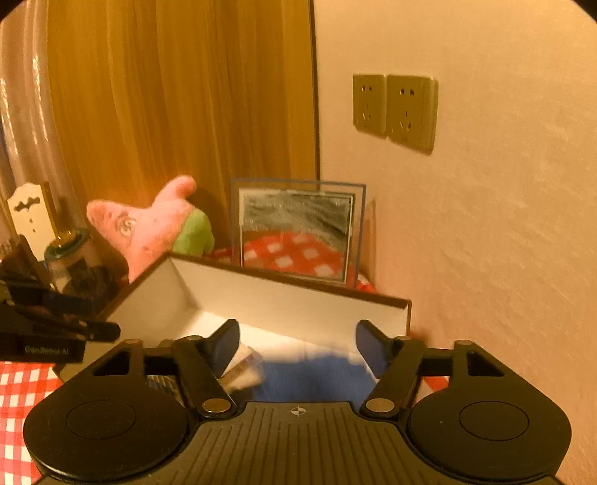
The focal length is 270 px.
The photo places point (387, 270) at a depth of 42 cm.
The photo places point (473, 349) at a depth of 8 cm.
The straight-line distance between point (387, 270) and point (201, 264) is 28 cm.
The camera is separated from point (263, 109) by 46 cm.
The depth of point (201, 264) is 36 cm.
Depth-wise, point (201, 244) exceeds point (139, 286) by 12 cm.
Point (263, 109) and point (139, 286) sit about 37 cm from each other.
